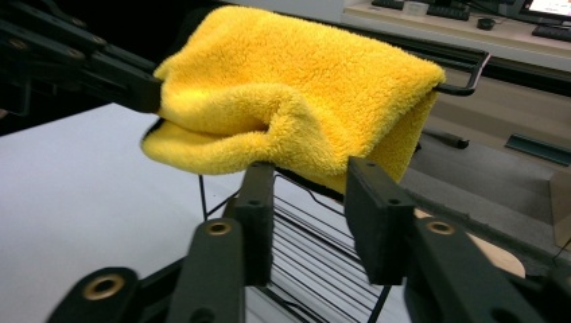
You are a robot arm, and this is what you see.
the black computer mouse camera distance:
1109 millimeters
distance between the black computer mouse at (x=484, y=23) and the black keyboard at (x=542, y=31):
207 millimeters
